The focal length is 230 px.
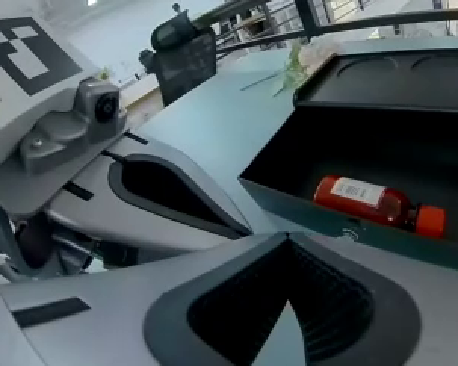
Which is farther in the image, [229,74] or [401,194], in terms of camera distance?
[229,74]

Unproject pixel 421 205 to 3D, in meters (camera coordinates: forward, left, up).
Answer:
(0.134, -0.138, -0.025)

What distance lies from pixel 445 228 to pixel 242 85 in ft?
1.95

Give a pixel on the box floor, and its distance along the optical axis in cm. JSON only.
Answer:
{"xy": [419, 137], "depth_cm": 17.1}

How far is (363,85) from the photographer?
218mm

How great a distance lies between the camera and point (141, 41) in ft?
16.74

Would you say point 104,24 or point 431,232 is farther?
point 104,24

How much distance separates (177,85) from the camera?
4.240ft

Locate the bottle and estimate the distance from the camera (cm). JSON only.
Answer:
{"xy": [377, 201], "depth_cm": 14.8}

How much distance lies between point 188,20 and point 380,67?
1.18m

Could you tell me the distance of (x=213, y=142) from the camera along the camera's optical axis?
0.45m

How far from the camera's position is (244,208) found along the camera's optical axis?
0.29m

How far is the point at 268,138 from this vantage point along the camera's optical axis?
14.58 inches

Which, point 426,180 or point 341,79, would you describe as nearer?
point 426,180

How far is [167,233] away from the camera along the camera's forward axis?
0.11m

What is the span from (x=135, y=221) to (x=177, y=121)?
1.905 ft

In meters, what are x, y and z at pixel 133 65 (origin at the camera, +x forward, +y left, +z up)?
(5.371, 2.579, 2.810)

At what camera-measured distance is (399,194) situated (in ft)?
0.48

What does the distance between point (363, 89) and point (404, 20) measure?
1.692ft
